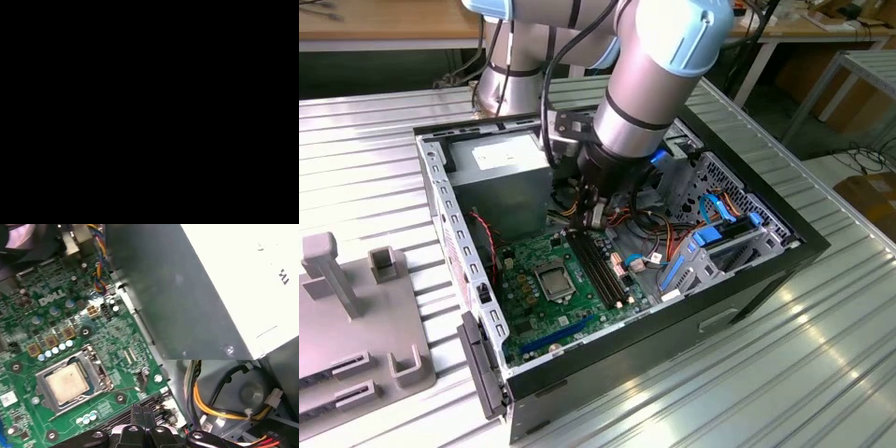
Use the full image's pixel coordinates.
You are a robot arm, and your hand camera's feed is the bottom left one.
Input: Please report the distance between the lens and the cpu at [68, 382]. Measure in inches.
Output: Estimated at 8.3 in.
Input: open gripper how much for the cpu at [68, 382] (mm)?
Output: 33 mm
